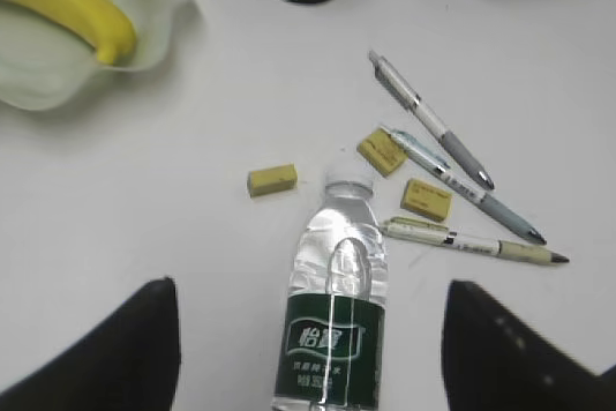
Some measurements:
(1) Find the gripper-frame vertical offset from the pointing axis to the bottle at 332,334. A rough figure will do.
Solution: The up/down move of the end effector in its own frame that lines it up with the bottle at 332,334 is 12cm down.
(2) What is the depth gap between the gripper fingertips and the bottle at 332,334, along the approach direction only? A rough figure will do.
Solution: The axial distance from the jaws to the bottle at 332,334 is 16cm.
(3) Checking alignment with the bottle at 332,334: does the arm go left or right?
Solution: From the hand's current position, the bottle at 332,334 is to the right.
